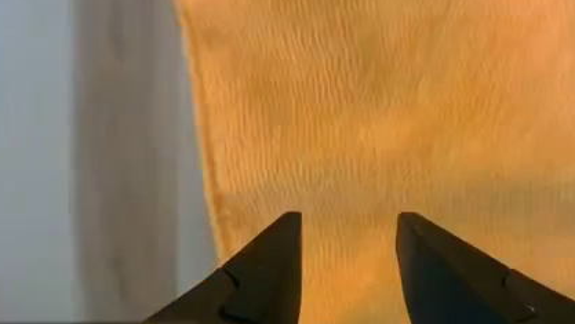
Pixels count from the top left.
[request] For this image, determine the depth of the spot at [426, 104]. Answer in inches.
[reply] The spot at [426, 104] sits about 5.9 inches away.
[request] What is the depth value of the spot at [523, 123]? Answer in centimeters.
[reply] Around 14.6 centimeters.
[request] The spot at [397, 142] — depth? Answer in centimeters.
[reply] Looks like 15.3 centimeters.
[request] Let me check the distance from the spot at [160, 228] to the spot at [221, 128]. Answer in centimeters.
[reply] They're about 4.5 centimeters apart.
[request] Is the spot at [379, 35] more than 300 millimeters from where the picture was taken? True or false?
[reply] False
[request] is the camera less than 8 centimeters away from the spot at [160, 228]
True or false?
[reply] False
